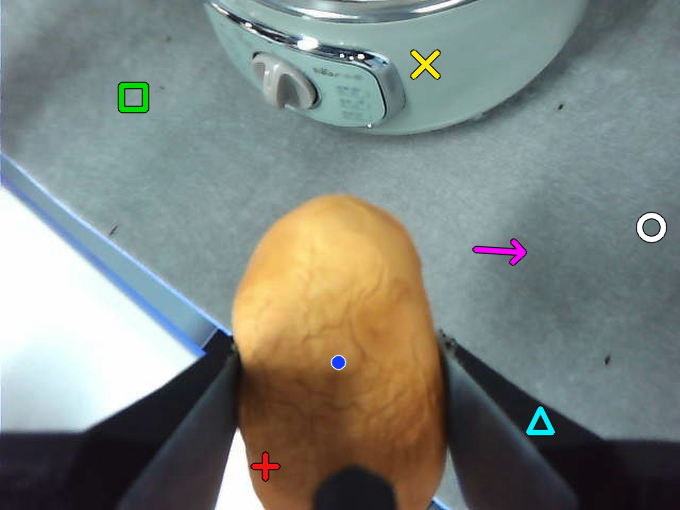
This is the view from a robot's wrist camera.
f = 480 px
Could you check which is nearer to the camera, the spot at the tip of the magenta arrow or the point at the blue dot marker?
point at the blue dot marker
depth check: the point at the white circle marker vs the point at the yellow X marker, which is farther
point at the white circle marker
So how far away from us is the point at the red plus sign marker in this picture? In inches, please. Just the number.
4.3
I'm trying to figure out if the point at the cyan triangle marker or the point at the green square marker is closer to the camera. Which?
point at the cyan triangle marker
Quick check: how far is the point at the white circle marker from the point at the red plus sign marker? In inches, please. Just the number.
11.6
